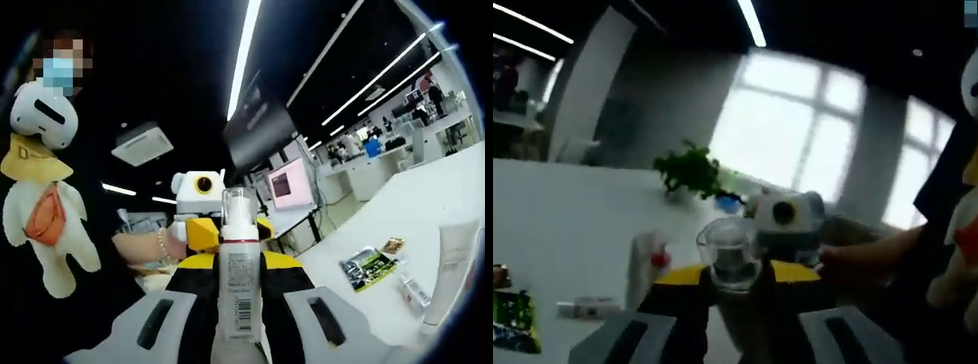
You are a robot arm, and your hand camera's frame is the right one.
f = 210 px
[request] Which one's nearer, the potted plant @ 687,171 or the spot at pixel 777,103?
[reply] Going with the potted plant @ 687,171.
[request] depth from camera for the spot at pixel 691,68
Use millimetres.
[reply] It's roughly 2795mm from the lens.
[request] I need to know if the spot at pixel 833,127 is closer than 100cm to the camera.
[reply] No
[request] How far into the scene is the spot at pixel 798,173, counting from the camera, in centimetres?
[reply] Estimated at 248.1cm.
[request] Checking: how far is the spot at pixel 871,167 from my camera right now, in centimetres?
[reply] That's 218.9cm.
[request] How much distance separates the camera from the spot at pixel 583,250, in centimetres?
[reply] It's about 40.4cm away.
